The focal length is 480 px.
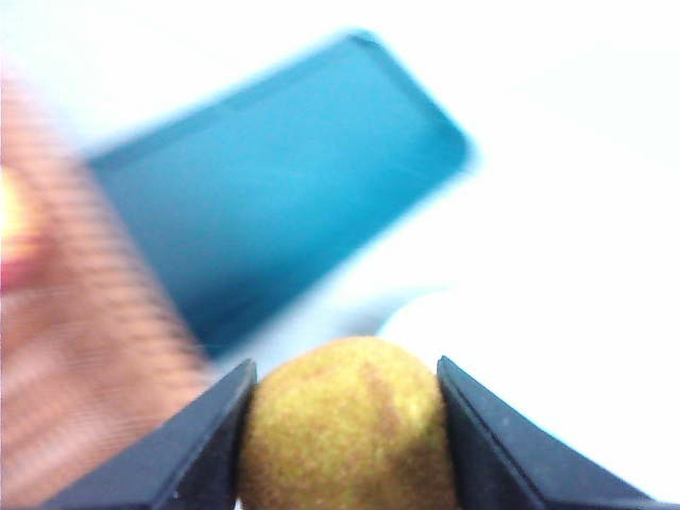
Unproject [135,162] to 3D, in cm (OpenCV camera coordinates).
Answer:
(-14.3, -6.3, 32.5)

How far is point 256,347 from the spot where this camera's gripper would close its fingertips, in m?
0.186

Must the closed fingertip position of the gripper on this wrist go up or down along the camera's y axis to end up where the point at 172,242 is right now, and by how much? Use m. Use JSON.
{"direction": "up", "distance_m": 0.038}

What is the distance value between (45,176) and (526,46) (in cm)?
39.5

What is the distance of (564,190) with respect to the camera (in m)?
0.386

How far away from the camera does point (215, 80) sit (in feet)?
1.188

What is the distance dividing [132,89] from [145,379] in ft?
0.703

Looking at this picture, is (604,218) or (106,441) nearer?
(106,441)

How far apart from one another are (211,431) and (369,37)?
383 millimetres

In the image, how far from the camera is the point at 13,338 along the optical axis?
26.8 cm

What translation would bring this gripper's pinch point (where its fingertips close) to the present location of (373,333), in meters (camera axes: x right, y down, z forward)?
(0.016, 0.021, 0.193)

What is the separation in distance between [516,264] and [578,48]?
0.234 meters

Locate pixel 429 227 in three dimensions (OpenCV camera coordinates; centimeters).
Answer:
(6.0, -2.0, 35.1)

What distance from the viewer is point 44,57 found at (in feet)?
1.123

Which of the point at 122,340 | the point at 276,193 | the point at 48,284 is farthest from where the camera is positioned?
the point at 276,193

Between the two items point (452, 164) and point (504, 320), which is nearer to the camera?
point (504, 320)

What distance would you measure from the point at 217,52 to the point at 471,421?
0.358 m

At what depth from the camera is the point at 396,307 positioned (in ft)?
1.067

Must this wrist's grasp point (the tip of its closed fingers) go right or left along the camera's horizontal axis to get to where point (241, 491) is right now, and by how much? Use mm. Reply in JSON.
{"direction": "left", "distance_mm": 23}

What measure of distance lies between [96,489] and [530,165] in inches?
15.06

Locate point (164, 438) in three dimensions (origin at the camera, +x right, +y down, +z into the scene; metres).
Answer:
(-0.032, 0.032, 0.084)

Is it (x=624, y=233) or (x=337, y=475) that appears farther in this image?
(x=624, y=233)

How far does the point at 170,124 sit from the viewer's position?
1.118ft

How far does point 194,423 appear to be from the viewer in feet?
0.293

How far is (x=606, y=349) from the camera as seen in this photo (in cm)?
34.4

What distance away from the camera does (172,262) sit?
1.000 feet

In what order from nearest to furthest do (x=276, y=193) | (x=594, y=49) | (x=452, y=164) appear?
(x=276, y=193) < (x=452, y=164) < (x=594, y=49)
